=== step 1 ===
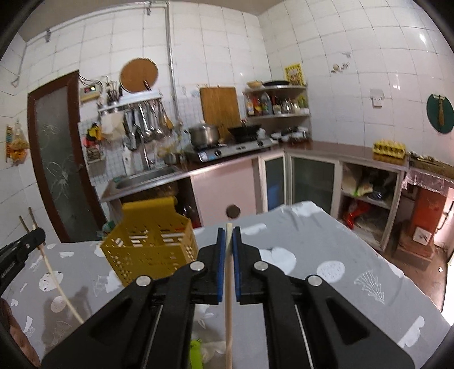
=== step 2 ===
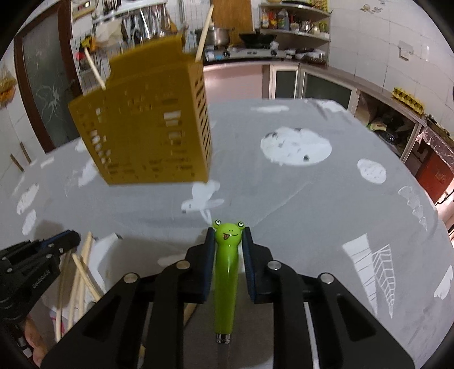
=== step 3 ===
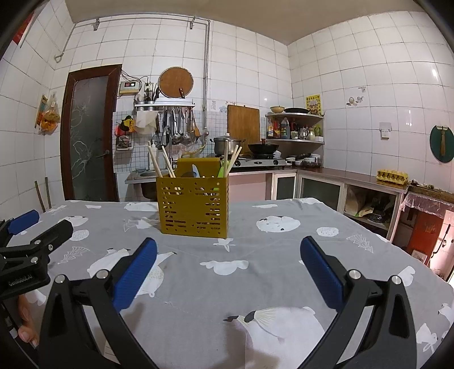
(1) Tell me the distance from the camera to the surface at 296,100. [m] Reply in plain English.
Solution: 2.15 meters.
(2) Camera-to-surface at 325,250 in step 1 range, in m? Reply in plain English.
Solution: Its depth is about 0.31 meters.
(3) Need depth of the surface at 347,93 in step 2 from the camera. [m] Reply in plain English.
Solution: Maybe 0.88 meters.
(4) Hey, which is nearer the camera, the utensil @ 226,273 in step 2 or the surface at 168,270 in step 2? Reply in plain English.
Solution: The surface at 168,270 in step 2, it seems.
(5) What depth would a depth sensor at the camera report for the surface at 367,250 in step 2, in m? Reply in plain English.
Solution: I'd estimate 0.12 meters.
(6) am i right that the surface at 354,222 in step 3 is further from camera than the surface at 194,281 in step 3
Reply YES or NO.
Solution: YES
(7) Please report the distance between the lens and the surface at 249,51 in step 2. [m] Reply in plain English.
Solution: It's 0.95 meters away.
